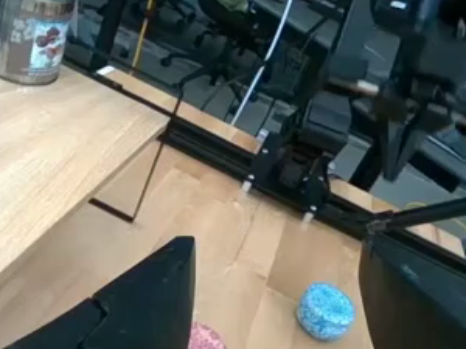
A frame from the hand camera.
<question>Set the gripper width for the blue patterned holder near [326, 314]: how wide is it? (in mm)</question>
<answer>~59 millimetres</answer>
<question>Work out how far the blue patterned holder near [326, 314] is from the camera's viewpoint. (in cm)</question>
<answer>~55.7 centimetres</answer>
